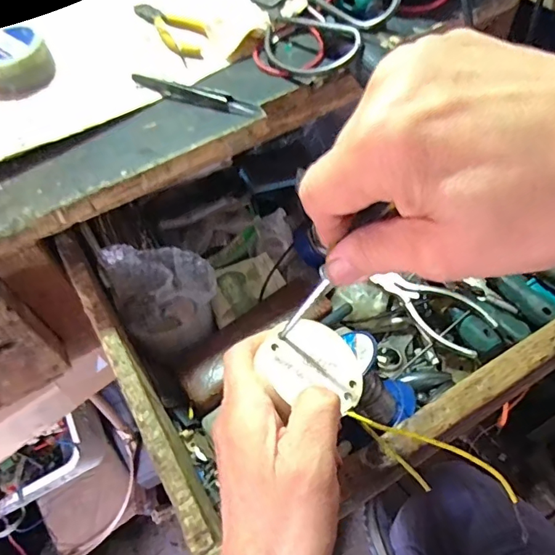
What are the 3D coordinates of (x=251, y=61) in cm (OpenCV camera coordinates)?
(-2.1, -16.9, 38.5)

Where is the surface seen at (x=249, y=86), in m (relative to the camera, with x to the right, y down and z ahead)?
(-0.021, -0.143, 0.366)

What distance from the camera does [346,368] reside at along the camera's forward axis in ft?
0.934

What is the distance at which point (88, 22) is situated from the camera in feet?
1.422

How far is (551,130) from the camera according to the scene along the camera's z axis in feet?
0.479

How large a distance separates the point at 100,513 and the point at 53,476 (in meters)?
0.120

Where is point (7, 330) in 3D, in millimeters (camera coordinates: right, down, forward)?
(-219, 43, 388)

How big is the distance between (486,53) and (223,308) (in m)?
0.327

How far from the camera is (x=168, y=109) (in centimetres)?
36.0

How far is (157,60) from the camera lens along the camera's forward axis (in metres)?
0.395

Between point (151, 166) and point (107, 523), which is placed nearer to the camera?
point (151, 166)

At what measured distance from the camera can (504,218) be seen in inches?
5.97

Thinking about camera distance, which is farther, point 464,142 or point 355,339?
point 355,339

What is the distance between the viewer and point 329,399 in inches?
9.13

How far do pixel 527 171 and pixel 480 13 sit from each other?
345 millimetres

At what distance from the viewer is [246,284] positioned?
0.475 m

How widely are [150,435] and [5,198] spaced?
184mm

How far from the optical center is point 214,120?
0.350 metres

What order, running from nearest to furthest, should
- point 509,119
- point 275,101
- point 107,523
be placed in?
point 509,119 < point 275,101 < point 107,523

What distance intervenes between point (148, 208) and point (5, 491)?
0.555 metres

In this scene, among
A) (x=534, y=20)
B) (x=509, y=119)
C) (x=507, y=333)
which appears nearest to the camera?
(x=509, y=119)

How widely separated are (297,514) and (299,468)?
2.0cm

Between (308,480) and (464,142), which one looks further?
(308,480)
